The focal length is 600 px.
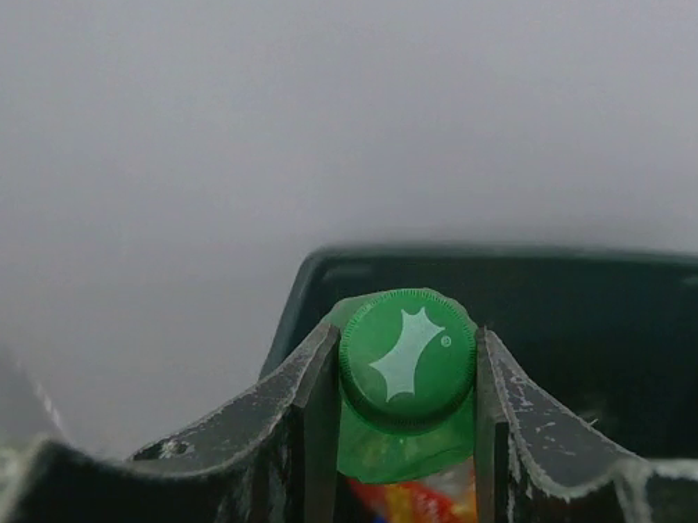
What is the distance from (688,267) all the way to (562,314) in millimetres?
94

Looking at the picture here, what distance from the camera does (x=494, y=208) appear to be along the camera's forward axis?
43.5cm

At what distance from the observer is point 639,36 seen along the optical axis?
1.129ft

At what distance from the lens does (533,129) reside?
39.1 centimetres

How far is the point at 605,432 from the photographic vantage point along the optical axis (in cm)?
47.9

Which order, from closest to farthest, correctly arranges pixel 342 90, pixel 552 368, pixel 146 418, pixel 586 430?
pixel 586 430 < pixel 342 90 < pixel 552 368 < pixel 146 418

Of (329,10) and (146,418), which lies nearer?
(329,10)

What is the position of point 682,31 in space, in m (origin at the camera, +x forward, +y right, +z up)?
(0.338, 0.202, 0.141)

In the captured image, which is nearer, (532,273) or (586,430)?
(586,430)

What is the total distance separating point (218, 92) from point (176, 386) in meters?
0.305

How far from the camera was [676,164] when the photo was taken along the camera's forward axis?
0.395 metres

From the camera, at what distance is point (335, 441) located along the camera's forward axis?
12.4cm

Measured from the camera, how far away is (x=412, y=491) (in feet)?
1.310

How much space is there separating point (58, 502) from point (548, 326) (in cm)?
42.9

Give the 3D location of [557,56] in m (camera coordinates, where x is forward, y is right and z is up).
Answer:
(0.358, 0.130, 0.128)

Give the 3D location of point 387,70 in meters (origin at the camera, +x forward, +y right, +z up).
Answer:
(0.378, 0.026, 0.120)

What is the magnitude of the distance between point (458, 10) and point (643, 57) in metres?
0.120

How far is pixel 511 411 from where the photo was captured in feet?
0.292

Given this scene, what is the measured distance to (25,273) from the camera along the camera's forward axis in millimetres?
506

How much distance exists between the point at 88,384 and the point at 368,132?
37.7 cm

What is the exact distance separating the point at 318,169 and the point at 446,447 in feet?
1.024

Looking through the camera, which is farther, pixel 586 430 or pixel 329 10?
pixel 329 10

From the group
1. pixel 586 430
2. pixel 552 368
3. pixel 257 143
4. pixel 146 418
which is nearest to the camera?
pixel 586 430
